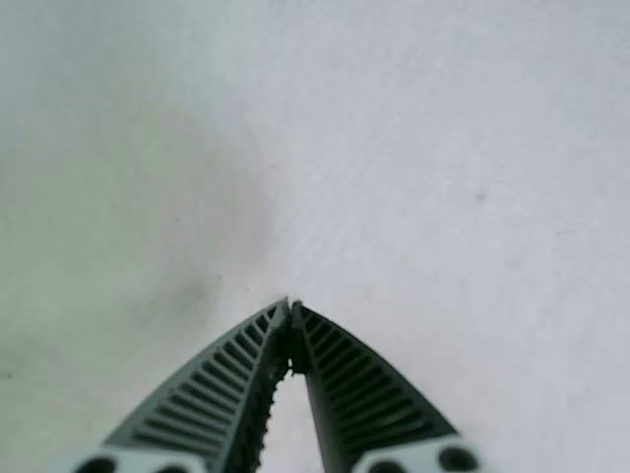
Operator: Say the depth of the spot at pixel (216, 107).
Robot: About 14.3 centimetres.
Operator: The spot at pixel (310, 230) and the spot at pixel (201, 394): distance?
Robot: About 7.0 centimetres.
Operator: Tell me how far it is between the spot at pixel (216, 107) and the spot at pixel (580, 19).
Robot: About 15.0 centimetres.
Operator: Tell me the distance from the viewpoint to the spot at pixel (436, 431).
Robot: About 8.1 centimetres.
